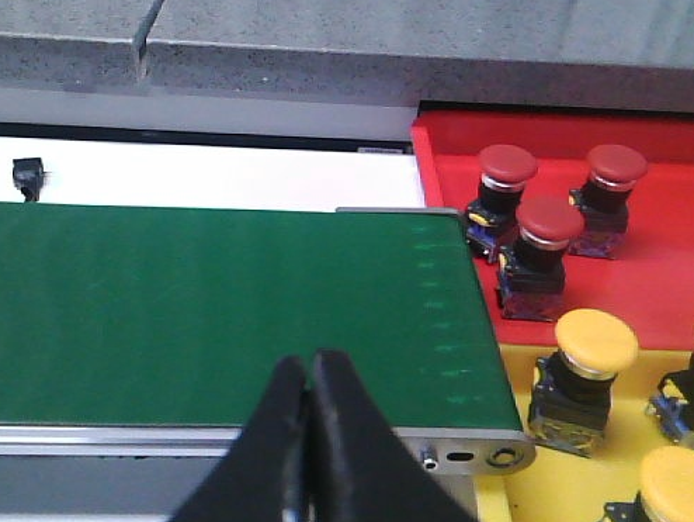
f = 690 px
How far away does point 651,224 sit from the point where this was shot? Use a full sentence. In this image, the depth of point 651,224 is roughly 53.9 cm.
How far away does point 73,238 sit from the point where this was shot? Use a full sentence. In this image, the depth of point 73,238 is roughly 37.6 cm.
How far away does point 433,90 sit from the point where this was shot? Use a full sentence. In this image, the depth of point 433,90 is roughly 54.4 cm.
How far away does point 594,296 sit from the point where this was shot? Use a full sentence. In this image, the depth of point 594,296 is roughly 47.6 cm.
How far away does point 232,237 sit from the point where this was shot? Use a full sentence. In this image, the depth of point 232,237 is roughly 38.9 cm.
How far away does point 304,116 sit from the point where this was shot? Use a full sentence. In this image, the depth of point 304,116 is roughly 57.3 cm.
